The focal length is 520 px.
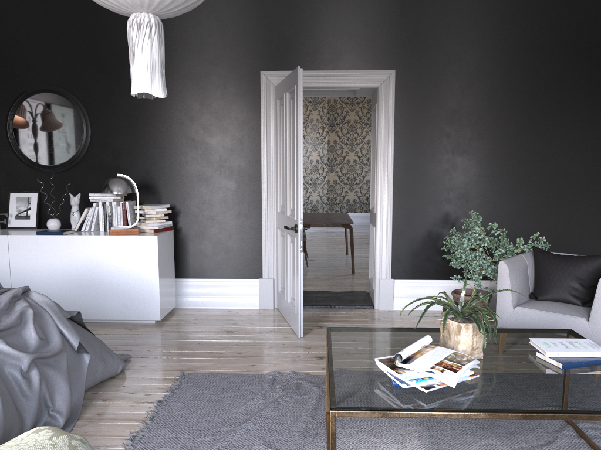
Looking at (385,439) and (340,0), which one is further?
(340,0)

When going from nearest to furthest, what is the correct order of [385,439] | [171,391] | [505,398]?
[505,398] < [385,439] < [171,391]

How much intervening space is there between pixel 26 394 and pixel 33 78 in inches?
153

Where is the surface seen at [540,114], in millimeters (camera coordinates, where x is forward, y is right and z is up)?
(5370, 2474, 1249)

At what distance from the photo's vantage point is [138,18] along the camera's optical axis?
2424mm

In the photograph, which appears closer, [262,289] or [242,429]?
[242,429]

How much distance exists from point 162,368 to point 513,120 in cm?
419

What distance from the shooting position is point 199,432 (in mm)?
2990

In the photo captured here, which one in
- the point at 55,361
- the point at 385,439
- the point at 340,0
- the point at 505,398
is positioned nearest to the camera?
the point at 505,398

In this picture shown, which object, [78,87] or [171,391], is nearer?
[171,391]

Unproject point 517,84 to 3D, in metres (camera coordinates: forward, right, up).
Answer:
(5.34, 2.23, 1.56)

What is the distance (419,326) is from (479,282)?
0.73m

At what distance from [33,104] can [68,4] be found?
1091 millimetres

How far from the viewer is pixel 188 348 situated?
4.43m

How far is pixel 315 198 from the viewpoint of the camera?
565 inches

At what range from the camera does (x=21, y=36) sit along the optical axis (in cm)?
546

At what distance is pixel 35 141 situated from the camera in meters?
5.56

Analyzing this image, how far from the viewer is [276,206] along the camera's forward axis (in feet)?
18.3

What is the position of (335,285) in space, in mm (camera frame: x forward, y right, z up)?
(6840, 459, -662)

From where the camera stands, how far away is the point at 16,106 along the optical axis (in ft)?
18.1

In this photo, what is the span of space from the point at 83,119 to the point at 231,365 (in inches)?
126

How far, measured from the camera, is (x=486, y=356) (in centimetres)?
262

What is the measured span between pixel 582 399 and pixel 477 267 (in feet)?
7.99
